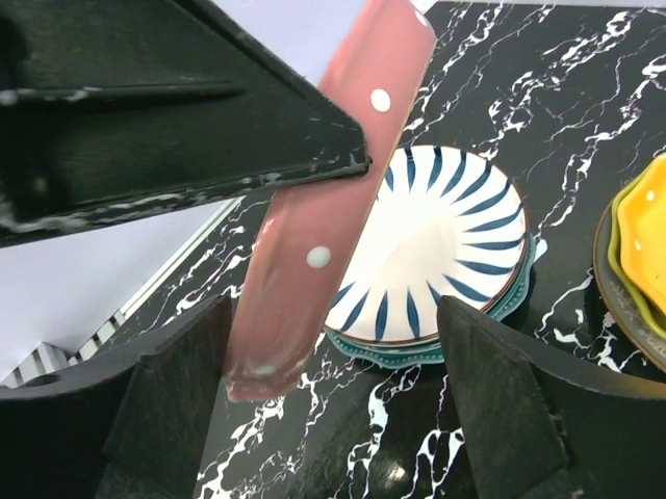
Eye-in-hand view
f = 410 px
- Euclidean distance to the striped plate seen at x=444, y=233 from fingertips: 0.212 m
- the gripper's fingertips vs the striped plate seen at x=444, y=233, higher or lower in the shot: Lower
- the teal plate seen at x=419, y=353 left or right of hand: Right
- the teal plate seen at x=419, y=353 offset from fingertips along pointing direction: 0.056 m
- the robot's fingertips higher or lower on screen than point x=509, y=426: Higher
